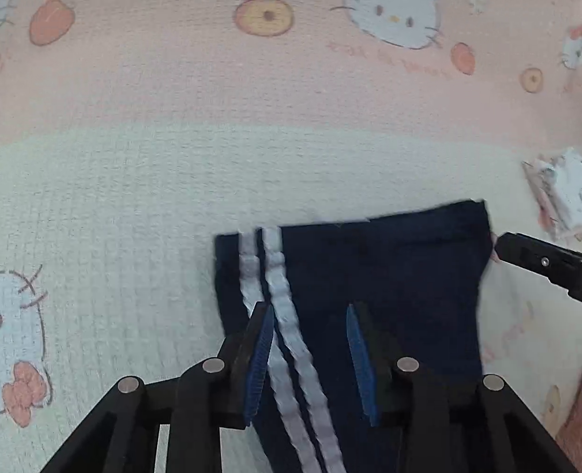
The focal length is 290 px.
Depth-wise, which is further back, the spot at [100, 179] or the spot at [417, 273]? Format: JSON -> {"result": "spot at [417, 273]"}
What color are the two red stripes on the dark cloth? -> They're white, not red.
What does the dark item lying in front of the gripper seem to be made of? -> Fabric.
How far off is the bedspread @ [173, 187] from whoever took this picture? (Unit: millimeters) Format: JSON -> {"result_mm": 163}
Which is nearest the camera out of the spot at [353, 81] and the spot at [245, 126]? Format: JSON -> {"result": "spot at [245, 126]"}
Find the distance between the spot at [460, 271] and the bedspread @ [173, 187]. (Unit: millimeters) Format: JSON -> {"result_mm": 211}
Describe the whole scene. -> A dark navy piece of cloth with two pale stripes lies on a light sheet printed with cartoon characters. Black gripper fingers reach in from the bottom, and another dark mechanical part shows at the right edge. A small whitish item with a printed pattern sits near the right side.
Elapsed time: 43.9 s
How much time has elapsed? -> The elapsed time is 43.9 seconds.
